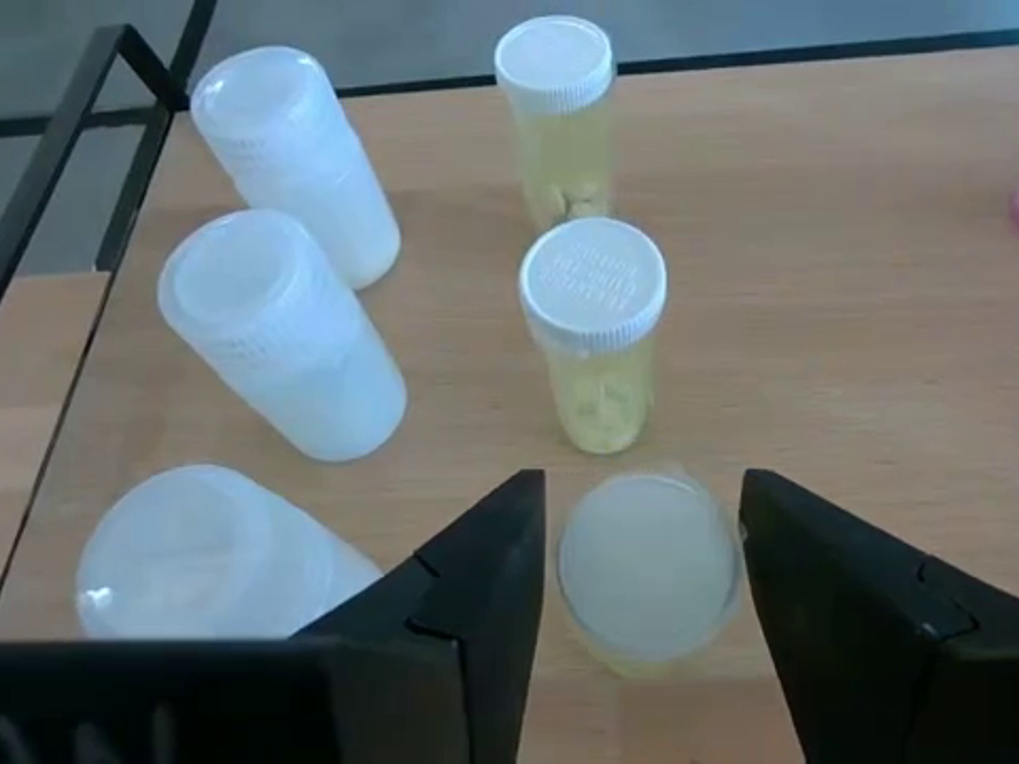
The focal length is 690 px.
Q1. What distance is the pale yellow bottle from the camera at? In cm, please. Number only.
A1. 9.7

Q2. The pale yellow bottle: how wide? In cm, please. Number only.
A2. 2.6

